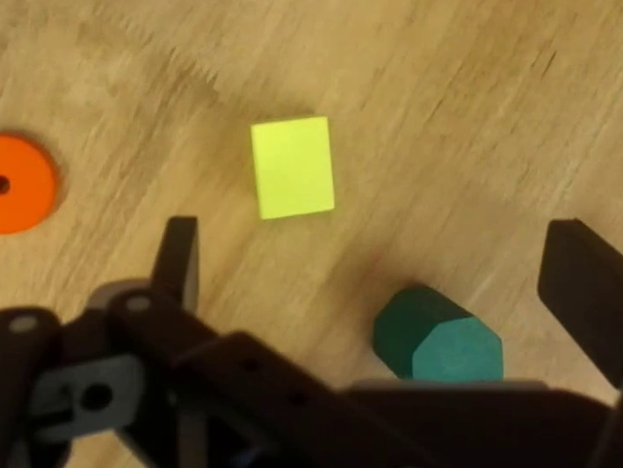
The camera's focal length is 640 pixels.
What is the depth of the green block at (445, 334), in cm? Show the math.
Physical size ≈ 4.9 cm
Edge pixels: (373, 334), (496, 334)
Size in the image = 496 - 373 = 123 px
Depth = focal length × physical size / size in the image = 640 × 4.9 / 123 = 25.5 cm
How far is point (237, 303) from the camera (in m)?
0.26
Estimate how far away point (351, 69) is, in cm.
26.1
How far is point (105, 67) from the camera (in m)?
0.24
